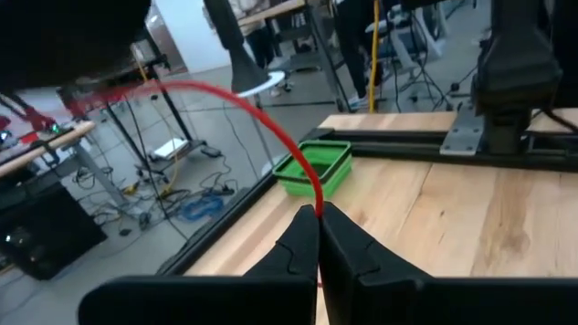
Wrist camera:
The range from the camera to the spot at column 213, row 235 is 49.6 centimeters.
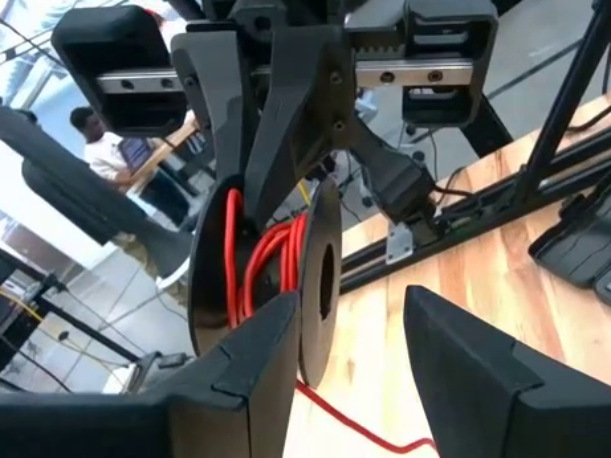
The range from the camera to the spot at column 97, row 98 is 20.6 centimeters.
